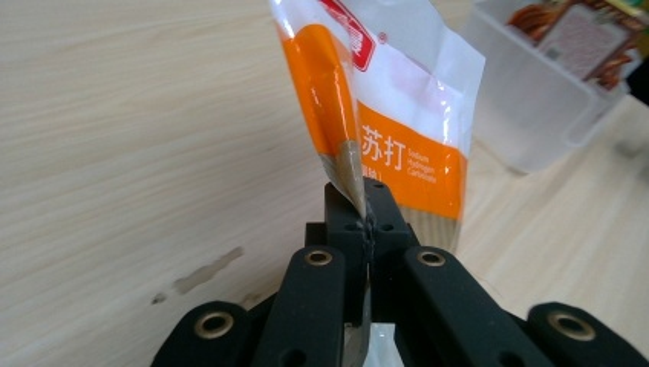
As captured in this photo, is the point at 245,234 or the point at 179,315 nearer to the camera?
the point at 179,315

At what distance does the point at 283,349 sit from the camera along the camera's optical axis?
49mm

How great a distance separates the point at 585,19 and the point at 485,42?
0.321 ft

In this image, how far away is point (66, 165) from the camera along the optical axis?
0.18m

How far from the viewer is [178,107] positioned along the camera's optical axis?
23.2 centimetres

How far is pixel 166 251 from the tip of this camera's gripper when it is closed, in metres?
0.11

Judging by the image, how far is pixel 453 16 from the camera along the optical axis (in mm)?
483

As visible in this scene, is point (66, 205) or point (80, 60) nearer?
point (66, 205)

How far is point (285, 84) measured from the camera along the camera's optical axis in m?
0.28

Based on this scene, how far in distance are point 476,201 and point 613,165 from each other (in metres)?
0.22

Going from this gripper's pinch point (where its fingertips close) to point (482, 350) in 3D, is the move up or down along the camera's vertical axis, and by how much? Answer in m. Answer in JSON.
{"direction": "down", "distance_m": 0.017}

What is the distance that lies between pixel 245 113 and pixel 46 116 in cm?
12.0

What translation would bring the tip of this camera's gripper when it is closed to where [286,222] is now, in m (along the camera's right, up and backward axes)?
(-0.033, -0.016, -0.089)

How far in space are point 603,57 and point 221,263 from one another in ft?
1.14

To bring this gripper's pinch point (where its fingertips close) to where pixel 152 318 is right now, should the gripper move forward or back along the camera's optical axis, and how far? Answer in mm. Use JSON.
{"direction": "forward", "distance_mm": 39}

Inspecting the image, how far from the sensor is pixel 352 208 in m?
0.09

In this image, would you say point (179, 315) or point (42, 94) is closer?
point (179, 315)

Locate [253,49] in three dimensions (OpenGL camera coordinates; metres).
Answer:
(-0.064, 0.121, -0.298)

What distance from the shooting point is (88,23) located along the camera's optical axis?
256mm

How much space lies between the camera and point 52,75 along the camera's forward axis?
0.22 m

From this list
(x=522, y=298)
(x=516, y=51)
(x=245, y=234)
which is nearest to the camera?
(x=245, y=234)

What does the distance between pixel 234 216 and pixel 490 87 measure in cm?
23.2

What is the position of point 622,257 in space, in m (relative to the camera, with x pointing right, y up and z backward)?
(0.248, -0.062, -0.275)

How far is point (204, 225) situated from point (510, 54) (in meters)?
0.25

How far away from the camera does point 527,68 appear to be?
0.25m

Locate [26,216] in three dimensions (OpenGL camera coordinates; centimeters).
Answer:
(-14.7, -1.6, -16.2)

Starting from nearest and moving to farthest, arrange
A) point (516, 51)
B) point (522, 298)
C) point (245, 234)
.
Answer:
1. point (245, 234)
2. point (522, 298)
3. point (516, 51)
